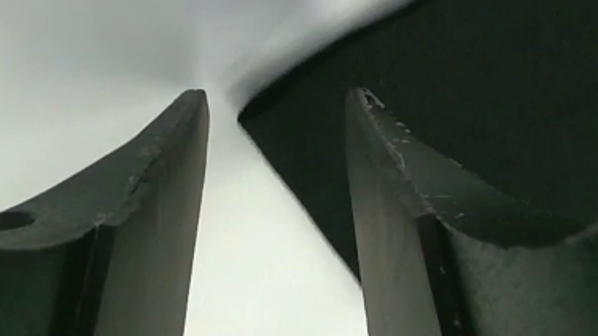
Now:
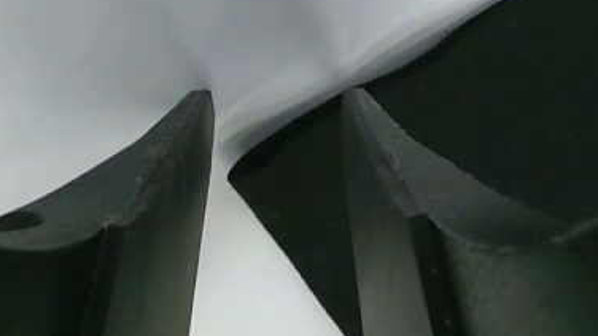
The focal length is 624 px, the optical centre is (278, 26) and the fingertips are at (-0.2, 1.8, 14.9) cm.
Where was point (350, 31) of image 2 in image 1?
out of view
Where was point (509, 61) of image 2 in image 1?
out of view
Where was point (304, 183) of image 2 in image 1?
[308, 124]
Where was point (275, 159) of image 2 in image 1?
[280, 102]
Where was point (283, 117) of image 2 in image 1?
[283, 64]
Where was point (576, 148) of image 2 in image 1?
[564, 84]
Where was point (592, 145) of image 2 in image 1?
[579, 80]
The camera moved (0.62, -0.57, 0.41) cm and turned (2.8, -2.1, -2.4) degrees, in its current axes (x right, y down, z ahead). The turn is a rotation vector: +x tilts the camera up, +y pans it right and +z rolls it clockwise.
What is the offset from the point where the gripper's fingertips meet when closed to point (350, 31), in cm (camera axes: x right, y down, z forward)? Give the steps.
In image 1: out of view, so can't triangulate
Depth ~ 15.8 cm
Right of the camera = (x - centre x) * depth / focal length = (350 - 278) * 15.8 / 624 = 1.8 cm
Down from the camera = (y - centre y) * depth / focal length = (31 - 26) * 15.8 / 624 = 0.1 cm
From the fingertips = (right, down, depth) - fingertips = (1.8, 0.1, 15.8) - (-0.2, 1.8, 14.9) = (2.0, -1.7, 0.9) cm
Between the fingers? no
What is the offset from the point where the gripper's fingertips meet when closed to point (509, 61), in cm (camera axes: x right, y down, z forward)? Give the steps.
In image 1: out of view, so can't triangulate
Depth ~ 17.0 cm
Right of the camera = (x - centre x) * depth / focal length = (509 - 278) * 17.0 / 624 = 6.3 cm
Down from the camera = (y - centre y) * depth / focal length = (61 - 26) * 17.0 / 624 = 1.0 cm
From the fingertips = (right, down, depth) - fingertips = (6.3, 1.0, 17.0) - (-0.2, 1.8, 14.9) = (6.5, -0.8, 2.1) cm
Between the fingers? no
